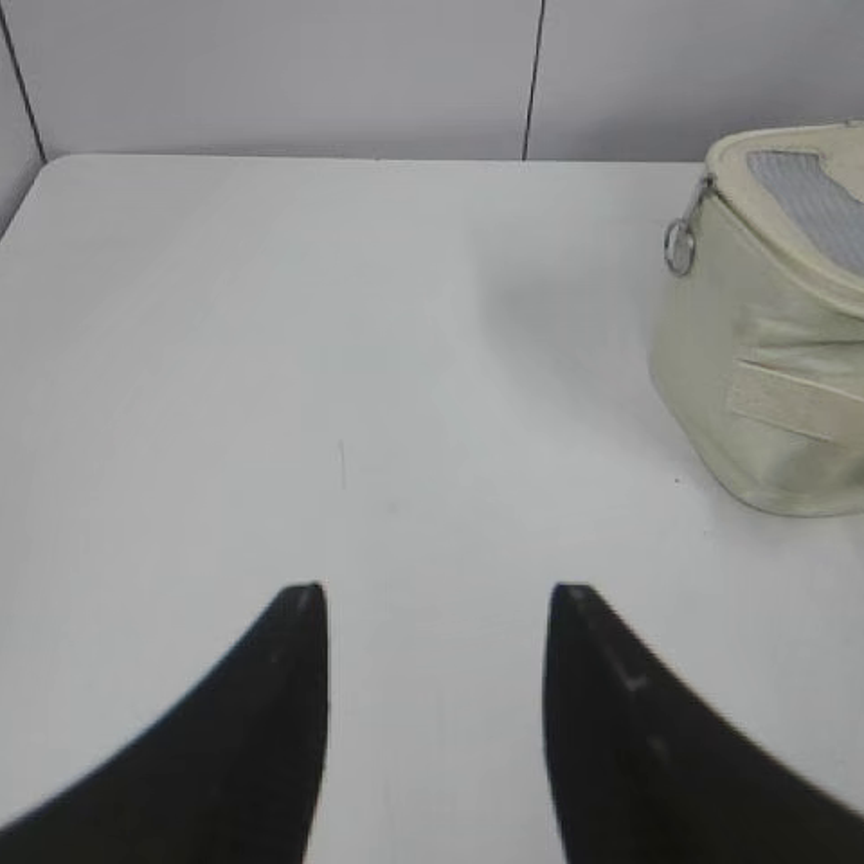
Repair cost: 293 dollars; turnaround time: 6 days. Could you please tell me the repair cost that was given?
293 dollars
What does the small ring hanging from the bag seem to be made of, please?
Shiny metal
From the tips of the fingers, how far is it to the bag near (812, 387)? Roughly is fine.
0.34 m
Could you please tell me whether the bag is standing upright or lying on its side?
The bag is standing upright.
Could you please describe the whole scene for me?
A mostly bare, pale surface is seen from above, with light grey panels behind it. A beige-green bag sits at the right edge, partly out of view. Two dark gripper fingers reach in from the bottom of the photo.
